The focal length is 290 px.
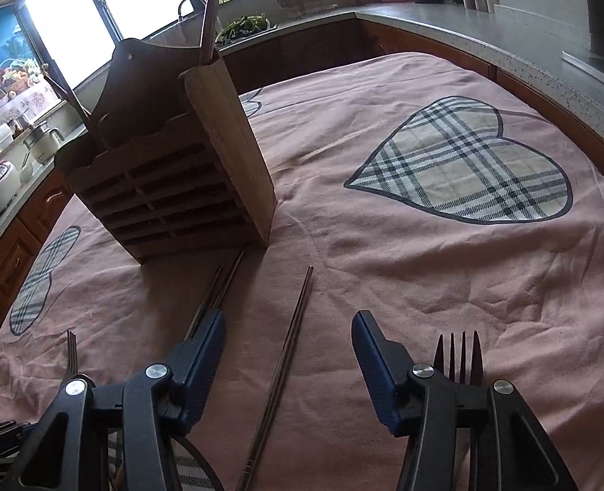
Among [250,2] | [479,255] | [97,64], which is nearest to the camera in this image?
[479,255]

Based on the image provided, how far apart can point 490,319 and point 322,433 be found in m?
0.106

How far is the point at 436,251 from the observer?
16.7 cm

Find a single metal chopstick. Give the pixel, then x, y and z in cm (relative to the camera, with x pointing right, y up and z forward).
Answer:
(286, 365), at (-0.8, -6.6, 15.1)

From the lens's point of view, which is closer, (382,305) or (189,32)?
(382,305)

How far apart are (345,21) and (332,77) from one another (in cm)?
81.6

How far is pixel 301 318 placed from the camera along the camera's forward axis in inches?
6.65

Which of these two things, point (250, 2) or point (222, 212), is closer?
point (222, 212)

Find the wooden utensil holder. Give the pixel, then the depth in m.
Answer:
[168,181], 0.177 m

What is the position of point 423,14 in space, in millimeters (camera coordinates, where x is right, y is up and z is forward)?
(359, 650, 576)

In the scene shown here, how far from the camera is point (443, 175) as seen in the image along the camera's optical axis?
210 millimetres

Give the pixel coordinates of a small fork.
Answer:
[476, 366]

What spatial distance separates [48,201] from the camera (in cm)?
87.4

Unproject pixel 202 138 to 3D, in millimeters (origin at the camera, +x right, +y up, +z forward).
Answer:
(-57, 61, 152)

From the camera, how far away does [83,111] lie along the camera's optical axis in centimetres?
18.6

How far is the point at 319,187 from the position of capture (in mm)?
249

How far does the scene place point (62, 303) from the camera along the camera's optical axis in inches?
9.71

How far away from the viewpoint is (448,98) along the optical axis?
279 millimetres

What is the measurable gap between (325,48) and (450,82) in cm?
96.1

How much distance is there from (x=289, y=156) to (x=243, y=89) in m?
1.105
